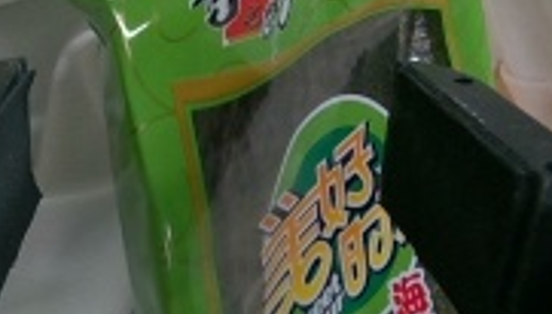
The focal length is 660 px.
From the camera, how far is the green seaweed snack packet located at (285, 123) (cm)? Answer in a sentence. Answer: Relative to the camera, the green seaweed snack packet located at (285, 123) sits at a depth of 12.0 centimetres.
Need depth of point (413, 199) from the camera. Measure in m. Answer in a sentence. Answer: Point (413, 199) lies at roughly 0.103 metres from the camera.
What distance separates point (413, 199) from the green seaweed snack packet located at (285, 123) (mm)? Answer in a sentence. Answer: A straight line from point (413, 199) to the green seaweed snack packet located at (285, 123) would be 28 millimetres long.
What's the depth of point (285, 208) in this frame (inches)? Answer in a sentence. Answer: Point (285, 208) appears at a camera distance of 4.9 inches.
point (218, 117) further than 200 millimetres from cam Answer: Nope.
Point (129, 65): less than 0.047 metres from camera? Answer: Nope.
